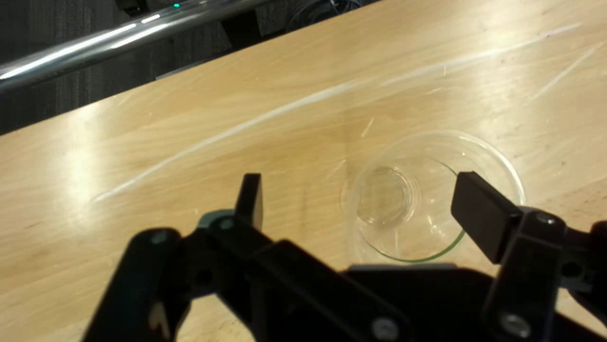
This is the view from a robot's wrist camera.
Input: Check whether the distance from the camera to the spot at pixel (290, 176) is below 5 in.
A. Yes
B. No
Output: B. No
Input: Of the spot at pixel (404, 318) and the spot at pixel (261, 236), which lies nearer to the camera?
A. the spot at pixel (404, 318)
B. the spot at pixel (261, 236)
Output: A. the spot at pixel (404, 318)
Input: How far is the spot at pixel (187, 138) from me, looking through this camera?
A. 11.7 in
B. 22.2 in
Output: A. 11.7 in
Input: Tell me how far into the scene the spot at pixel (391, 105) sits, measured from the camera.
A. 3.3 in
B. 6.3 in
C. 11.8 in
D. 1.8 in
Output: C. 11.8 in
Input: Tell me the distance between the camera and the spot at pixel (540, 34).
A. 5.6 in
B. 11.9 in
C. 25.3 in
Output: B. 11.9 in
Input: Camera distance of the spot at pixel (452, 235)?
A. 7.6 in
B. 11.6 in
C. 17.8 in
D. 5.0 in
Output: B. 11.6 in
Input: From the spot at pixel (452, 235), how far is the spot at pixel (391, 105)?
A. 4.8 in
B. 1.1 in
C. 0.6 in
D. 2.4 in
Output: A. 4.8 in
